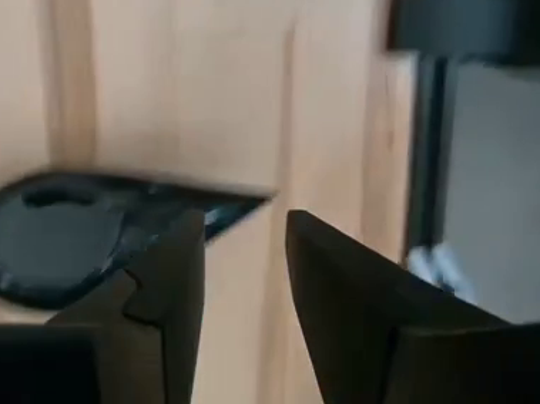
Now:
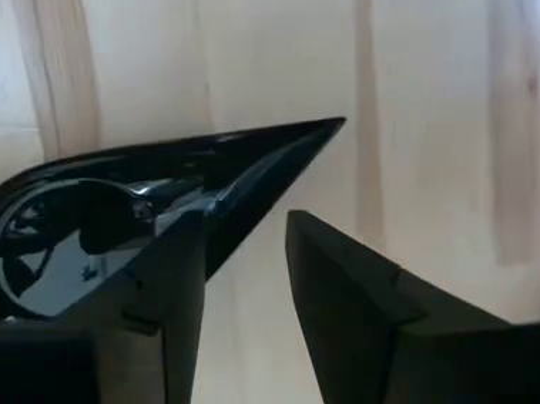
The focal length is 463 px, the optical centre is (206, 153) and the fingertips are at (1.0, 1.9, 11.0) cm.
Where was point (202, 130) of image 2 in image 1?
[170, 174]
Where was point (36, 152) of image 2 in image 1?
[45, 154]
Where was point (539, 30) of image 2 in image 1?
[397, 103]
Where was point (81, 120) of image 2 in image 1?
[83, 130]
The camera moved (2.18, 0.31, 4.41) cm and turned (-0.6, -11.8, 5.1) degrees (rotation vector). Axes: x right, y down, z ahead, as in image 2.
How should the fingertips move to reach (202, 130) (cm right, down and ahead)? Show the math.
In image 1: (170, 174)
Lens distortion: small
Corrected for the turn = (170, 174) rotated by (0.6, 11.8, -5.1) degrees = (267, 168)
Disparity in x = 267 − 202 = 65 px
Pixels from centre = 267 − 206 = 61 px
Depth = (focal length × move right − pixels from centre × move ahead) ÷ disparity = (463 × 2.18 − 61 × 4.41) ÷ 65 = (1009.34 − 269.01) ÷ 65 = 740.33 ÷ 65 = 11.4 cm
Right of the camera = (x − centre x) × depth ÷ focal length = (202 − 206) × 11.4 ÷ 463 = -0.1 cm
Down from the camera = (y − centre y) × depth ÷ focal length = (130 − 153) × 11.4 ÷ 463 = -0.6 cm
Offset = (right, down, depth) − fingertips = (-0.1, -0.6, 11.4) − (1.0, 1.9, 11.0) = (-1.1, -2.5, 0.4) cm
Between the fingers? no
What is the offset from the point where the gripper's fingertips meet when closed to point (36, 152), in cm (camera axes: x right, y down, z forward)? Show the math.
In image 1: (45, 154)
Lens distortion: small
Corrected for the turn = (45, 154) rotated by (0.6, 11.8, -5.1) degrees = (146, 159)
Disparity in x = 146 − 36 = 110 px
Pixels from centre = 146 − 206 = -60 px
Depth = (focal length × move right − pixels from centre × move ahead) ÷ disparity = (463 × 2.18 − (-60) × 4.41) ÷ 110 = (1009.34 − (-264.6)) ÷ 110 = 1273.94 ÷ 110 = 11.6 cm
Right of the camera = (x − centre x) × depth ÷ focal length = (36 − 206) × 11.6 ÷ 463 = -4.3 cm
Down from the camera = (y − centre y) × depth ÷ focal length = (152 − 153) × 11.6 ÷ 463 = 0.0 cm
Offset = (right, down, depth) − fingertips = (-4.3, 0.0, 11.6) − (1.0, 1.9, 11.0) = (-5.3, -1.9, 0.6) cm
Between the fingers? no
